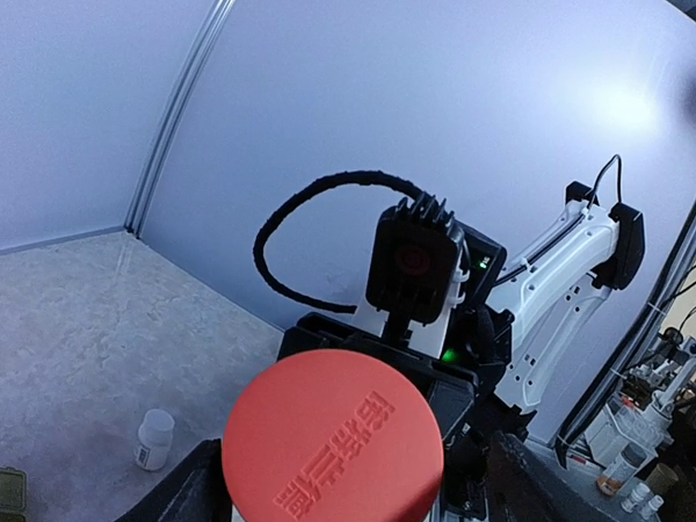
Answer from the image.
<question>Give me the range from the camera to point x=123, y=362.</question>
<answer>~0.442 meters</answer>
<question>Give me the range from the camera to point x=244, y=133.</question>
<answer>~0.748 meters</answer>
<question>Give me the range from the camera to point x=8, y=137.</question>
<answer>~0.426 meters</answer>
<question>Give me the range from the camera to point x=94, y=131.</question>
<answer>~0.594 meters</answer>
